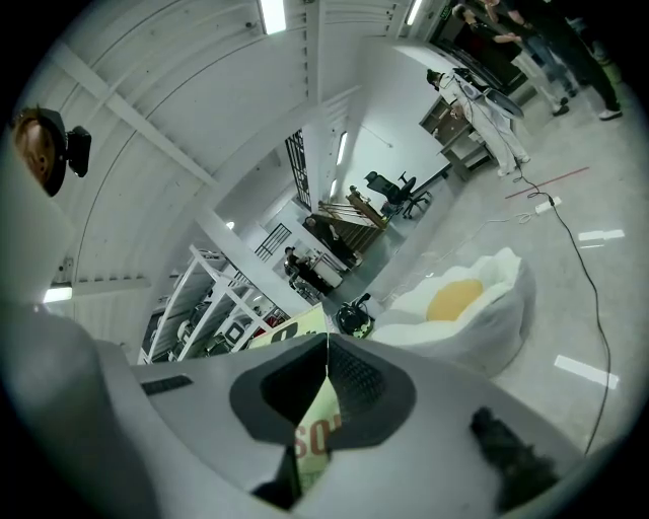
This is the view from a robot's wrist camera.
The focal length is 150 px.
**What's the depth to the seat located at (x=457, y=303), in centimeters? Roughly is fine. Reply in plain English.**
The seat located at (x=457, y=303) lies at roughly 69 cm from the camera.

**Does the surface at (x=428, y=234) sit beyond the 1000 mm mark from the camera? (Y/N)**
Y

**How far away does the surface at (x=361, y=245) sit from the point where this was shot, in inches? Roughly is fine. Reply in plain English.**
The surface at (x=361, y=245) appears at a camera distance of 170 in.

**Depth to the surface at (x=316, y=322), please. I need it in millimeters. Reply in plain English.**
Along the camera's viewing axis, the surface at (x=316, y=322) is 231 mm out.

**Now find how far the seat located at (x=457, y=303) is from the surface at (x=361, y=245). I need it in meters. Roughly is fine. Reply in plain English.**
The distance separating the surface at (x=361, y=245) and the seat located at (x=457, y=303) is roughly 3.69 m.

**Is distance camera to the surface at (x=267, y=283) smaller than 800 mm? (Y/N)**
N

